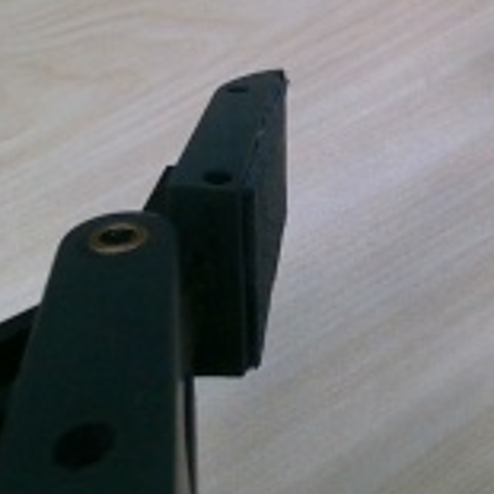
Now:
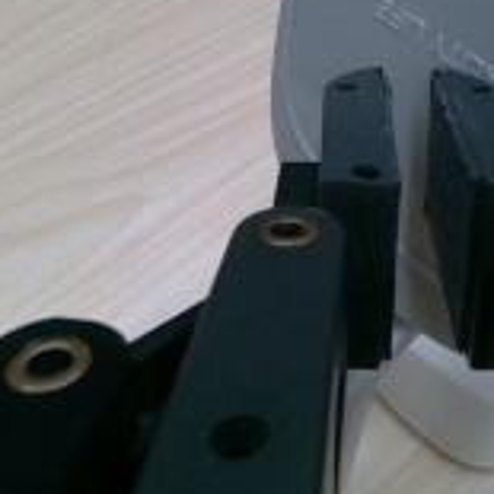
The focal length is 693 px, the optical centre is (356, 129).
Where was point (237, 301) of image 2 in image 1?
on the gripper
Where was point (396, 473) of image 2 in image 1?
out of view
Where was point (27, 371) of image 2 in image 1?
on the gripper
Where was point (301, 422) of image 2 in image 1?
on the gripper
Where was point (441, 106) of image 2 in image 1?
on the gripper
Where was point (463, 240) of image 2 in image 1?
on the gripper
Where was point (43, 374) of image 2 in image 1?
on the gripper
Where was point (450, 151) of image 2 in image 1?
on the gripper
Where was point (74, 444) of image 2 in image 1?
on the gripper
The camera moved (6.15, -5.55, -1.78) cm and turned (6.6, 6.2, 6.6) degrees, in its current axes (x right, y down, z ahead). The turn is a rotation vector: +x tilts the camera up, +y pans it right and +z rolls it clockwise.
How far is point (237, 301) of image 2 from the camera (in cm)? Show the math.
Match in image 1: it moves with the camera, so can't triangulate
Depth by eye ≈ 6.5 cm
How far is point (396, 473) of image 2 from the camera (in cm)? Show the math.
Match in image 1: out of view, so can't triangulate
Depth by eye ≈ 19.7 cm
